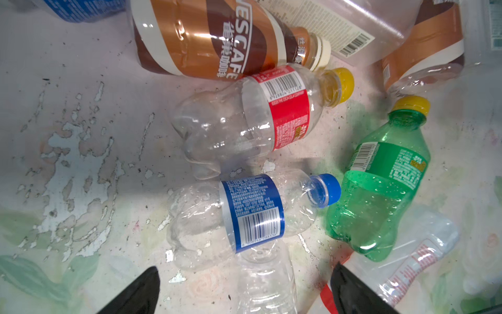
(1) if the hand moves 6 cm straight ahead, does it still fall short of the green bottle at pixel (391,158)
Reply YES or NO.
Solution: YES.
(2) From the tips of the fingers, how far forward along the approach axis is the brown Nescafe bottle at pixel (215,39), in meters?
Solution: Approximately 0.083 m.
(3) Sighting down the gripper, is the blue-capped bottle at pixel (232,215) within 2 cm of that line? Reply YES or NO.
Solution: YES.
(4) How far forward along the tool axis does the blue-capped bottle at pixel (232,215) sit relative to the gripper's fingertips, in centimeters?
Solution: Approximately 4.2 cm.
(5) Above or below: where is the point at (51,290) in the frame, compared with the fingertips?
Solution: Below.
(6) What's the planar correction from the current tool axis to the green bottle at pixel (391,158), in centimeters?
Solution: 13.7 cm to the right / 2.5 cm up.
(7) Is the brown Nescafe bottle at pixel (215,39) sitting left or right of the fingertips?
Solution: Left.
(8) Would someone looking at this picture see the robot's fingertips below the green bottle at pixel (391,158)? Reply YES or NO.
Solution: YES.
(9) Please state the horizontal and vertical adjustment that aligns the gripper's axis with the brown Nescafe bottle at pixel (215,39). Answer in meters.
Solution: 0.018 m to the left / 0.109 m up.
